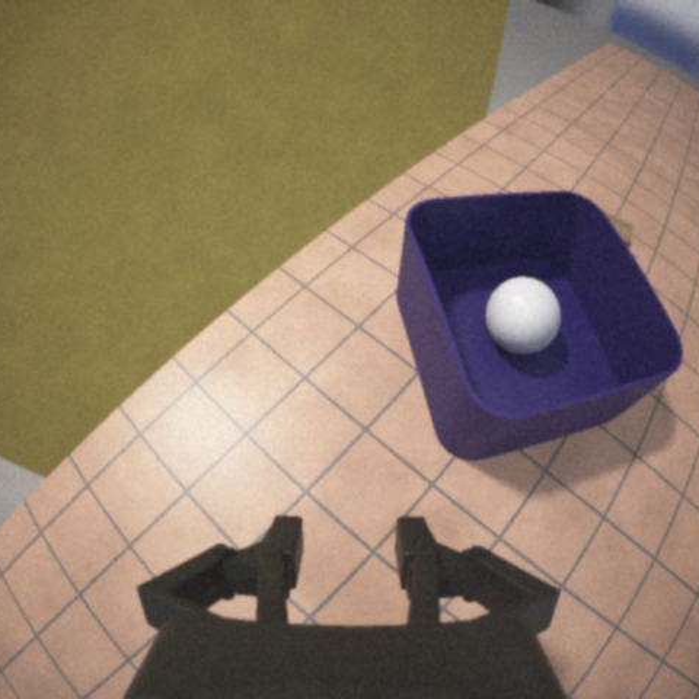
Is the bin seen at (584, 350) beyond where the jaws end up after a 10 inches advance along their pointing direction? (Y/N)
=> N.
What is the separation between the fingertips and the ball seen at (523, 315), in inches?
=> I estimate 7.8 inches.
What three-part shift, in the hand's frame, reaches the spot at (622, 252), in inches?
=> Move the gripper 8.0 inches to the right, 4.7 inches up and 5.9 inches forward.
Should the TCP slide left or right to align with the bin seen at (584, 350)?
=> My answer: right.
Which ways, and how much each, should the gripper shift so its fingertips land on the spot at (95, 589), in inches?
=> Roughly 7.0 inches to the left, 4.6 inches down and 3.0 inches forward.
Please estimate how far the spot at (510, 500) lies ahead of the gripper tips along its pointing axis. Measure in inches.
=> Estimated 4.8 inches.
is the gripper right of the spot at (510, 500)
(Y/N)
=> N.
